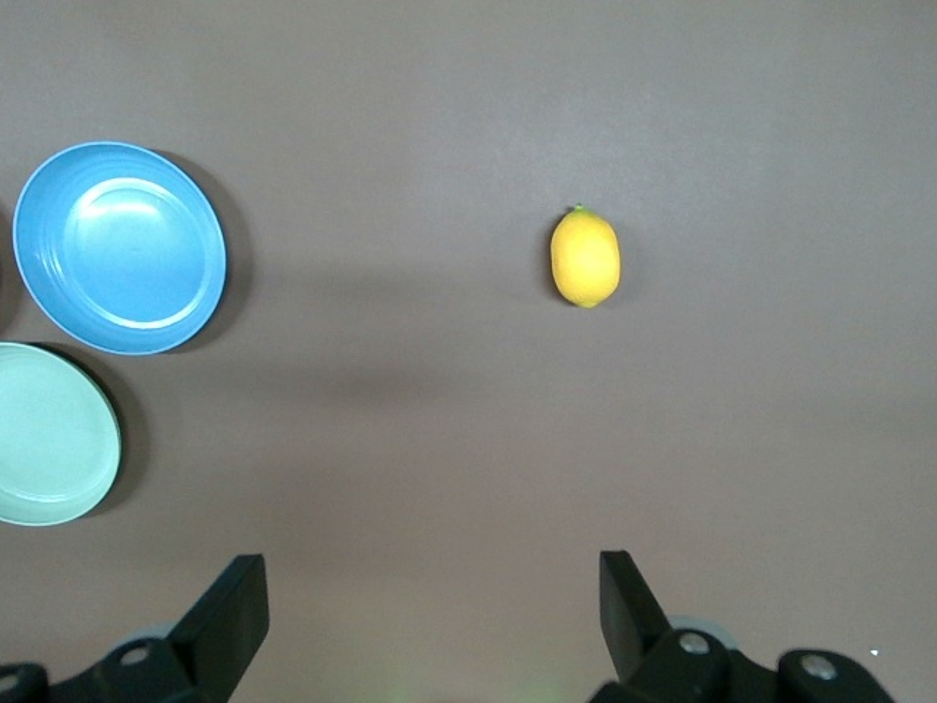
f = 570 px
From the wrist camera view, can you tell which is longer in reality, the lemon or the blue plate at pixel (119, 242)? The blue plate
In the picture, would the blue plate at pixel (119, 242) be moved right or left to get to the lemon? Right
